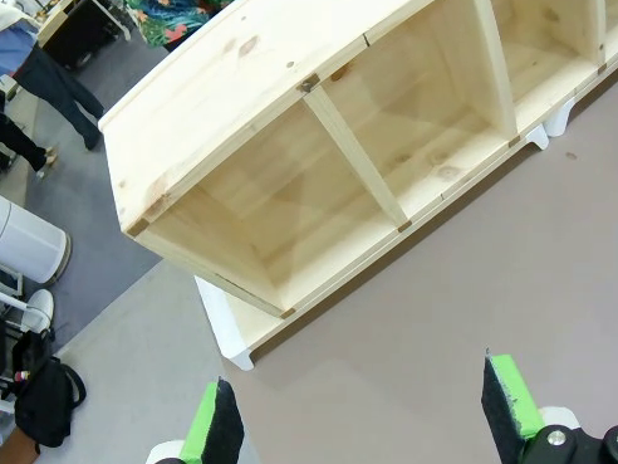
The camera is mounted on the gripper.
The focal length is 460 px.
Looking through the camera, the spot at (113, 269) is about 219.2 cm away.
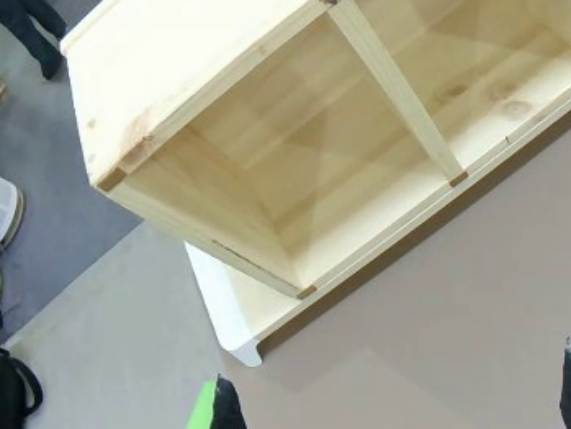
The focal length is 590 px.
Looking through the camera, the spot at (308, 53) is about 61.5 cm away.
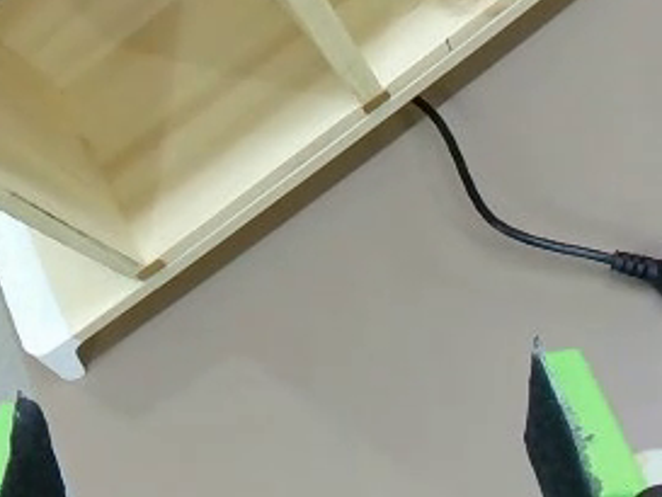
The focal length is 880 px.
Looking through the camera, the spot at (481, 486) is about 53.9 cm away.
